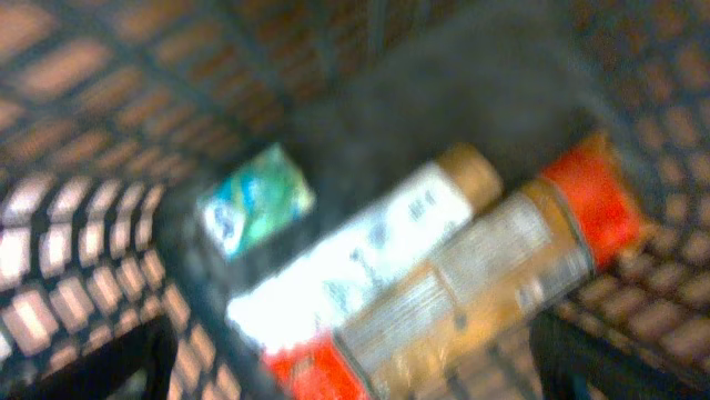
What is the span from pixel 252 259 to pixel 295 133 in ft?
0.34

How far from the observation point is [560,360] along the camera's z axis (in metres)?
0.07

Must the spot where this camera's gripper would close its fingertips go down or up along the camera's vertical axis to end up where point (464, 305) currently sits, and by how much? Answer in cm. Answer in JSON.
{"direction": "down", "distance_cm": 3.7}

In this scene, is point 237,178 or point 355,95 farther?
point 355,95

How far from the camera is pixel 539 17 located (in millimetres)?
285

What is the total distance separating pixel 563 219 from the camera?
0.818 ft

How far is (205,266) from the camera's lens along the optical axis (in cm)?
28.3

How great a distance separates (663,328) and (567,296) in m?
0.06

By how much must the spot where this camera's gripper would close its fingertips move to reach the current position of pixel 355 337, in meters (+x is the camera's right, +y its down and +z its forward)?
(0.000, 0.058, 0.146)

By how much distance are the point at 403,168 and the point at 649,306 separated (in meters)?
0.18

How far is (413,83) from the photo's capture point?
0.948ft

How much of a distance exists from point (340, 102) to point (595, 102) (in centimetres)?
20.3

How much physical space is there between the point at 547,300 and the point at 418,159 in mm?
140

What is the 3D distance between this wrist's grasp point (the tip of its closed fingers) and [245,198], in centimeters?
18.1

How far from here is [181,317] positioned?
0.778ft

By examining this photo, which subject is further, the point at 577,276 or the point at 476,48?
the point at 476,48

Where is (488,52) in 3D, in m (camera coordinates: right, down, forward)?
(0.106, -0.119, 0.288)

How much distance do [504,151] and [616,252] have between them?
0.11 meters

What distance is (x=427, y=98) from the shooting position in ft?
0.95

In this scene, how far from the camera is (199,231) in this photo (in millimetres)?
282

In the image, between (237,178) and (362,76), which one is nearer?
(237,178)

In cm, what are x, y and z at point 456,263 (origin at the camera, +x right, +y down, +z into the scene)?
(6.8, 4.3, 24.5)

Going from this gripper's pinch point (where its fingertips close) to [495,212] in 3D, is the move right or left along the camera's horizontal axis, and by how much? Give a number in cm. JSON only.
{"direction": "right", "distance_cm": 9.8}

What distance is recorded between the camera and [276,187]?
10.12 inches

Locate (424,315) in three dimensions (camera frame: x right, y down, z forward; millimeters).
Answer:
(45, 77, 243)
